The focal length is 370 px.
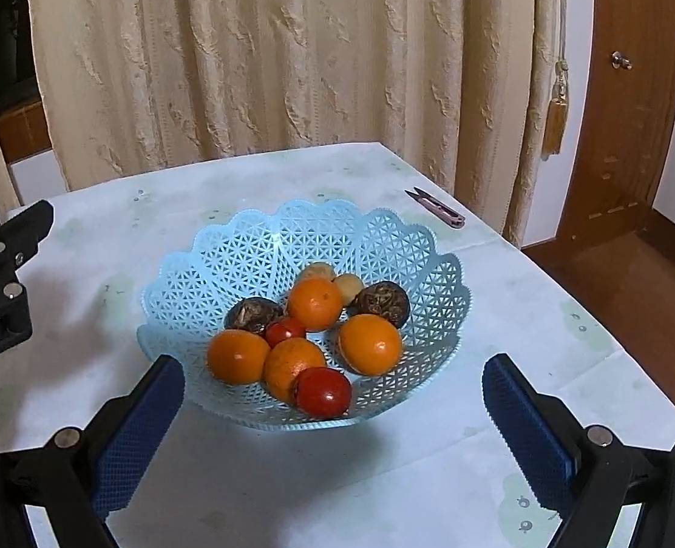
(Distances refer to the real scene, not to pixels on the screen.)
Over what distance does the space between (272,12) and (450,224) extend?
1.751 ft

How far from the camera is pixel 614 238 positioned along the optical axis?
5.506 feet

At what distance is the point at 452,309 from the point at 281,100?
61.1 cm

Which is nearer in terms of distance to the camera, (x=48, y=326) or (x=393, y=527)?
(x=393, y=527)

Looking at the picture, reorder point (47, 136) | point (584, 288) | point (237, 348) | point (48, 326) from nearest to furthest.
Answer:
point (237, 348) < point (48, 326) < point (47, 136) < point (584, 288)

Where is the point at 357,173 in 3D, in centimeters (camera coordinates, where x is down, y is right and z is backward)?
(-13.6, 2.8, -49.7)

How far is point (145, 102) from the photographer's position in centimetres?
55.3

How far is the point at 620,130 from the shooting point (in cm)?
120.4

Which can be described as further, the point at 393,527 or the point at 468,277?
the point at 468,277

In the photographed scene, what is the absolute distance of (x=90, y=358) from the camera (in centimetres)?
25.0

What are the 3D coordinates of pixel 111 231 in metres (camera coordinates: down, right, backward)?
(-0.050, -0.282, -0.404)

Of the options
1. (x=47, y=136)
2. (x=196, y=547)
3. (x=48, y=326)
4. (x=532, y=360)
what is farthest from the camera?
(x=47, y=136)

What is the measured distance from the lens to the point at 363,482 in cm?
18.3

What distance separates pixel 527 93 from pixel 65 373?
3.382 ft

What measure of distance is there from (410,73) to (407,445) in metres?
0.770

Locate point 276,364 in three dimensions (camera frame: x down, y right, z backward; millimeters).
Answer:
(52, -35, -210)

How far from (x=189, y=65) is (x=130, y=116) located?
166 millimetres

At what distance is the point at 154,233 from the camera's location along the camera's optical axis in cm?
39.5

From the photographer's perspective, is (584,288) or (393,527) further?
(584,288)

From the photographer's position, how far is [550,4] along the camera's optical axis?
2.033 ft

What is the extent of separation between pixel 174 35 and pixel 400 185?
1.836ft

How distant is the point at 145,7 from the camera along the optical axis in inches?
20.29

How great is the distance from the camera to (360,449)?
0.655 feet
